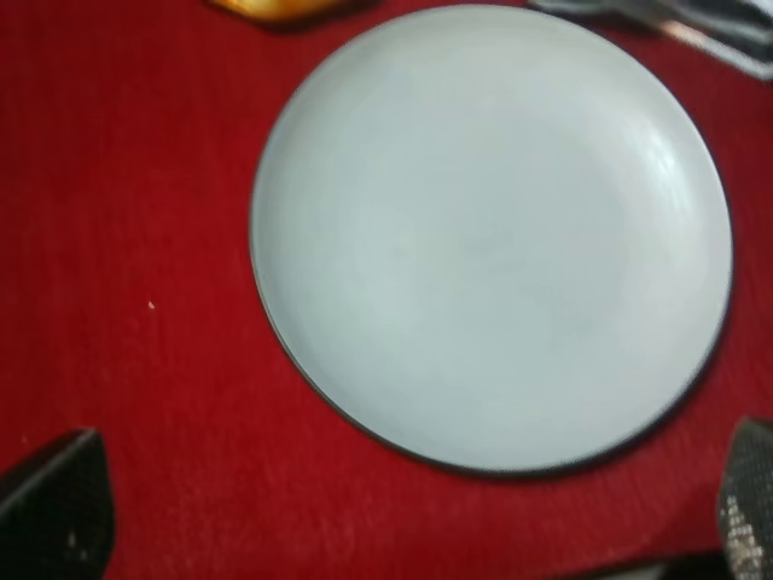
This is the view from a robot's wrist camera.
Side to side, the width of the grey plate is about 223 mm.
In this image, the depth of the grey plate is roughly 351 mm.
